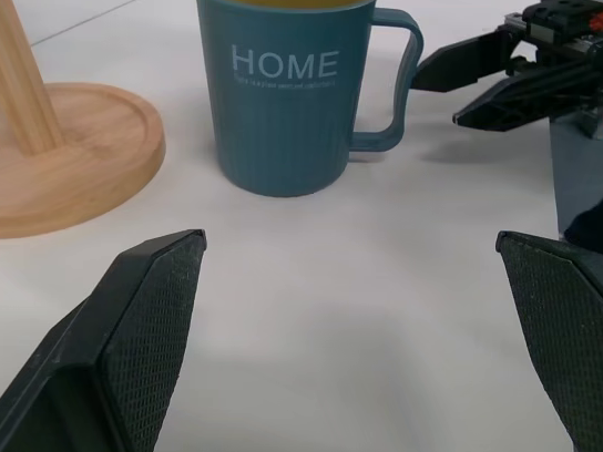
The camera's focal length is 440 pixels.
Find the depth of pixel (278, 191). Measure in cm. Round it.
around 22 centimeters
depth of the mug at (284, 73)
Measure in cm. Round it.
around 18 centimeters
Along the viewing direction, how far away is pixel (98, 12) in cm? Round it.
around 39 centimeters
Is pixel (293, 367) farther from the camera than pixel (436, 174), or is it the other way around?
pixel (436, 174)
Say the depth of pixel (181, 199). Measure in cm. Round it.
around 23 centimeters
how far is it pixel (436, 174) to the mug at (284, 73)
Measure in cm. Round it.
around 11 centimeters
